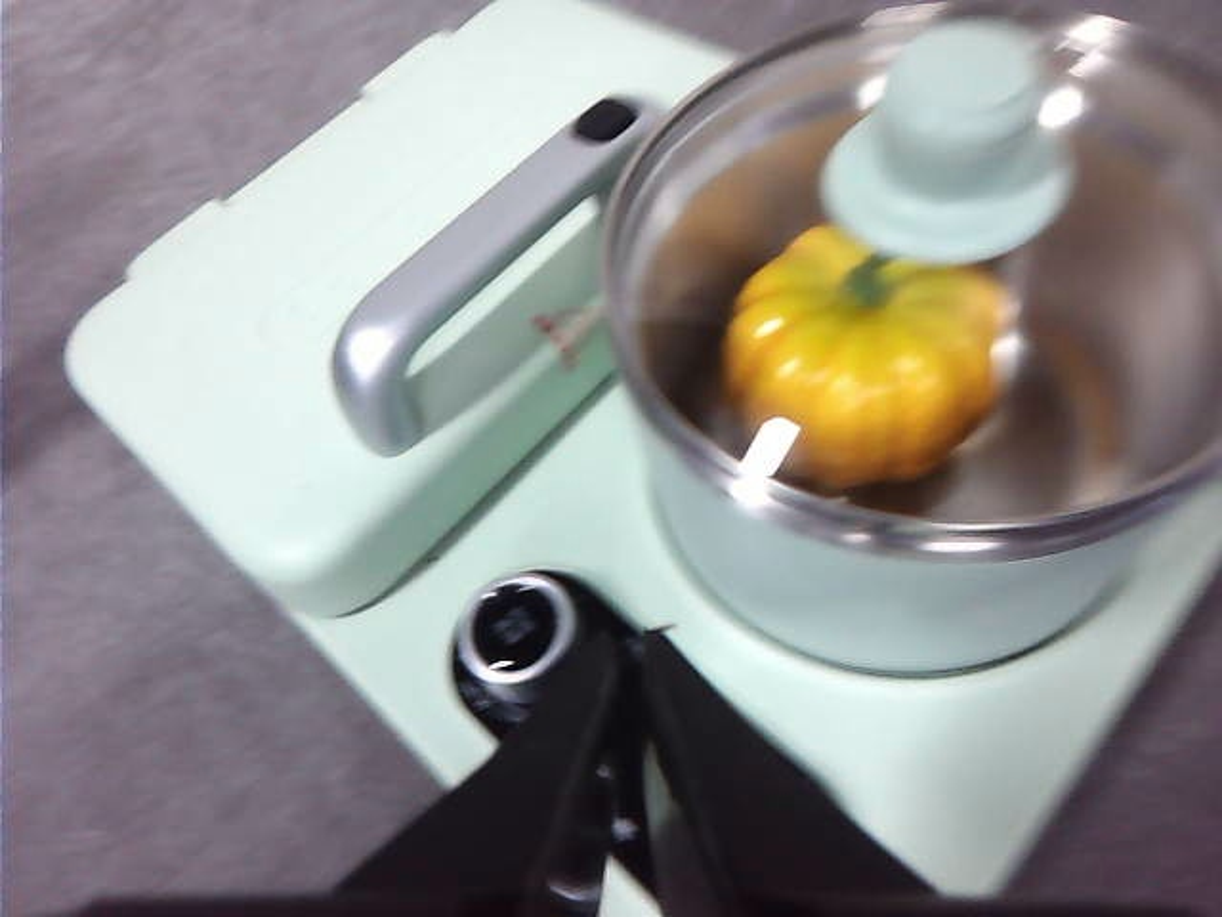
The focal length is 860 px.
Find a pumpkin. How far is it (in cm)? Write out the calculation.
Location: (871, 365)
Endpoints: (730, 326), (991, 408)
Span in the image = √((991 − 730)² + (408 − 326)²) = 274 px
Actual span ≈ 7.8 cm
Depth = focal length × actual span / span in the image = 860 × 7.8 / 274 = 24.5 cm
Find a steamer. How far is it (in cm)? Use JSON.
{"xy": [860, 583], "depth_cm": 19.2}
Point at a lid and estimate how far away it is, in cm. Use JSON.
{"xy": [951, 142], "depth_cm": 16.8}
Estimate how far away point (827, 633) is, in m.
0.228
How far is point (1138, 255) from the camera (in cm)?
23.1
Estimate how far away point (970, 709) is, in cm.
23.6
